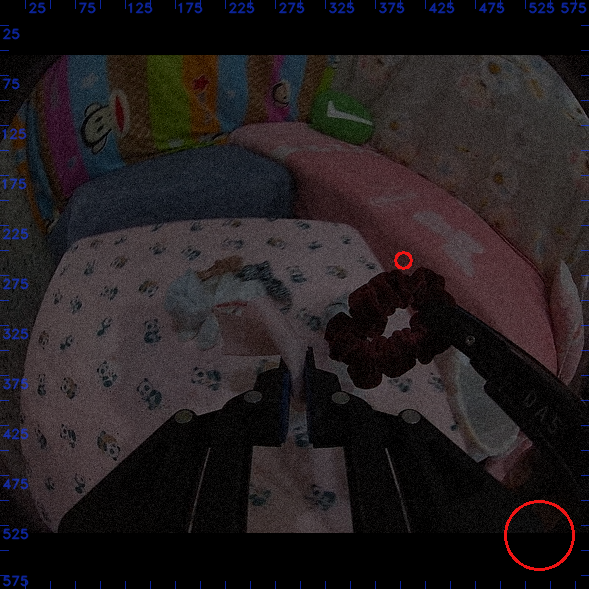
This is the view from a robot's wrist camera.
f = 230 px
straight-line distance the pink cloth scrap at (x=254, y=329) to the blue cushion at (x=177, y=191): 21.0 inches
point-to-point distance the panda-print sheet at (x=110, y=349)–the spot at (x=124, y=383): 2.1 inches
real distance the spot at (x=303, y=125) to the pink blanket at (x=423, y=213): 31.3 inches
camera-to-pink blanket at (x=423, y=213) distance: 21.3 inches
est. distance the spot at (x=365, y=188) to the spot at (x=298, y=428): 22.5 inches
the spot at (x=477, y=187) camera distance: 27.2 inches
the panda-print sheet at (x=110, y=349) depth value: 8.2 inches
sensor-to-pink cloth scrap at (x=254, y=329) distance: 4.7 inches
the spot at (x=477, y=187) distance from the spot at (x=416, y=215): 23.0 inches
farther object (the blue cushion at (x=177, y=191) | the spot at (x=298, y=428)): The blue cushion at (x=177, y=191)
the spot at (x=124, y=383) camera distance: 7.5 inches
